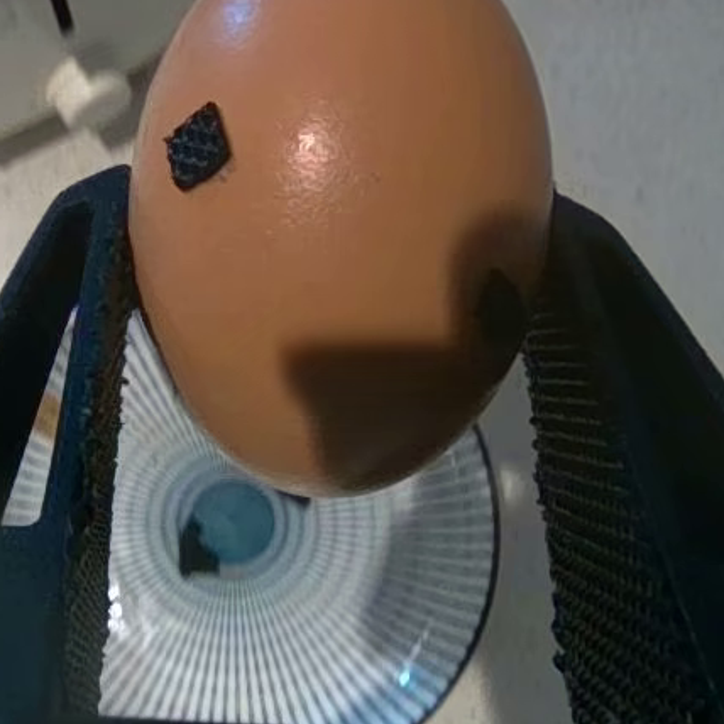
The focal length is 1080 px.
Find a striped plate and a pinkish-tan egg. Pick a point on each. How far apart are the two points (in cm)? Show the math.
Striped plate: at (323, 658), depth ≈ 37.4 cm
Pinkish-tan egg: at (340, 198), depth ≈ 9.1 cm
Difference across the image ≈ 14.3 cm
Depth difference = 37.4 - 9.1 = 28.3 cm
Total distance = √(difference across the image² + depth difference²) = √(14.3² + 28.3²) = 31.7 cm
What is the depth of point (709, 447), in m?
0.090
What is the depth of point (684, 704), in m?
0.072
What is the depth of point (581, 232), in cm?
11.0
